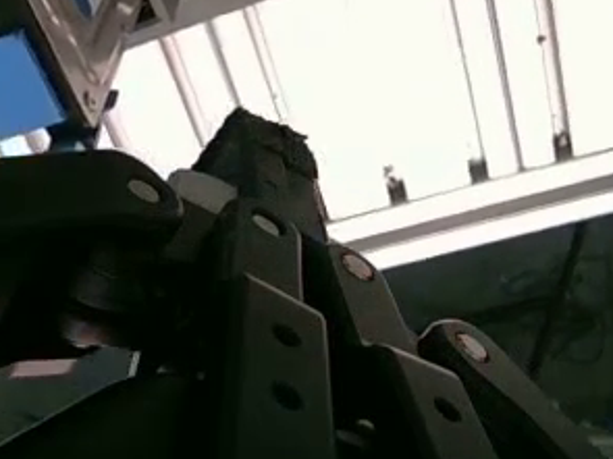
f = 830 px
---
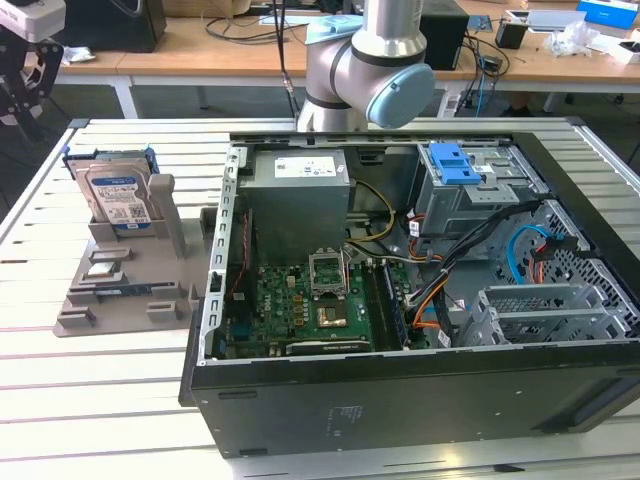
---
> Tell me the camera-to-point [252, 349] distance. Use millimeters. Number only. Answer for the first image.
90
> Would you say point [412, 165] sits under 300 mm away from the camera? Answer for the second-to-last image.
Nope.
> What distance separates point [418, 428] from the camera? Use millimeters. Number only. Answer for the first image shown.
95
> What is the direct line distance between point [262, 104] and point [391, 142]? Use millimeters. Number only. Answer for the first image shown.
65
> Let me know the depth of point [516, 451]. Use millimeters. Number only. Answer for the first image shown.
114
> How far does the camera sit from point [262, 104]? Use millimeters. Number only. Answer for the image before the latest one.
384
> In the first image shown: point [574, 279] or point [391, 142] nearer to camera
point [391, 142]
